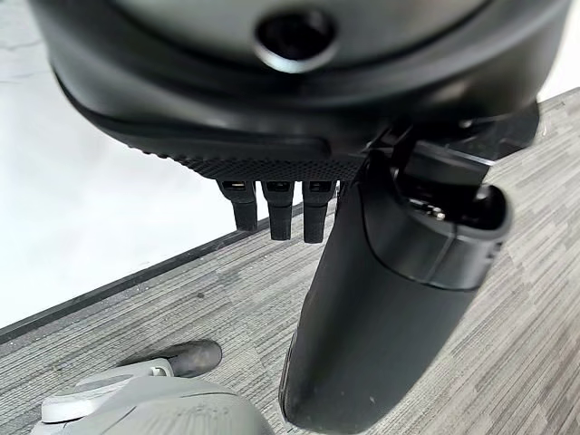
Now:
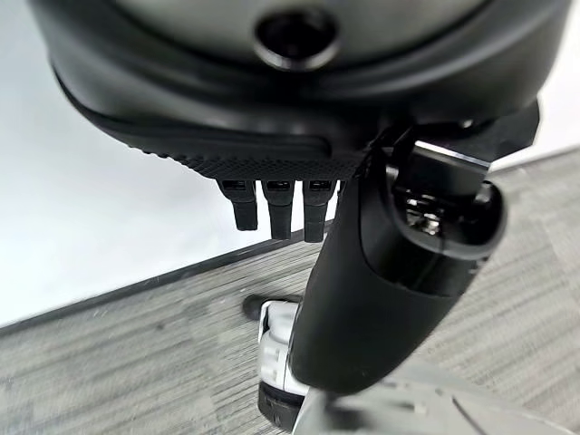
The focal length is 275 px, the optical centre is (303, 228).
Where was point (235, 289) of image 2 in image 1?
[260, 256]
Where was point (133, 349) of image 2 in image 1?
[180, 317]
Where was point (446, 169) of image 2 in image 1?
on the gripper
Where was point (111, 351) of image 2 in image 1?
[160, 321]
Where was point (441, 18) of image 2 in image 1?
on the gripper
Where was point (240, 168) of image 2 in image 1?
on the gripper
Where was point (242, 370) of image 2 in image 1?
[276, 323]
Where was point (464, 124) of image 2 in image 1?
on the gripper
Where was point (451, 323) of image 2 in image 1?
hidden
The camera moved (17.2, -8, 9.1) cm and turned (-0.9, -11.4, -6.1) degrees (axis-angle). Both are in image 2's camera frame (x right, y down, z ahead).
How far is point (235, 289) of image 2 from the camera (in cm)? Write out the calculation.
In image 1: (260, 256)
Lens distortion: small
Without the rotation = (260, 256) rotated by (0.9, 11.4, 6.1) degrees = (313, 250)
Parallax in x = 313 - 235 = 78 px
Pixels from centre = 313 - 303 = 10 px
Depth = (focal length * move right - pixels from centre * move ahead) / parallax = (275 * 17.2 - 10 * 9.1) / 78 = (4730 - 91) / 78 = 4639 / 78 = 59.5 cm
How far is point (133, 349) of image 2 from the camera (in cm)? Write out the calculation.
In image 1: (180, 317)
Lens distortion: small
Without the rotation = (180, 317) rotated by (0.9, 11.4, 6.1) degrees = (234, 297)
Parallax in x = 234 - 133 = 101 px
Pixels from centre = 234 - 303 = -69 px
Depth = (focal length * move right - pixels from centre * move ahead) / parallax = (275 * 17.2 - (-69) * 9.1) / 101 = (4730 - (-627.9)) / 101 = 5357.9 / 101 = 53.0 cm
